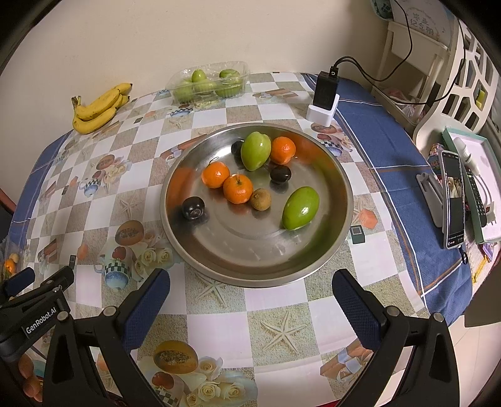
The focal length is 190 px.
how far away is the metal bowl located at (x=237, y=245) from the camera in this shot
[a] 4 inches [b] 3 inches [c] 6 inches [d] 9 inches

d

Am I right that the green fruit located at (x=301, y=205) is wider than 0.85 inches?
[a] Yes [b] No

a

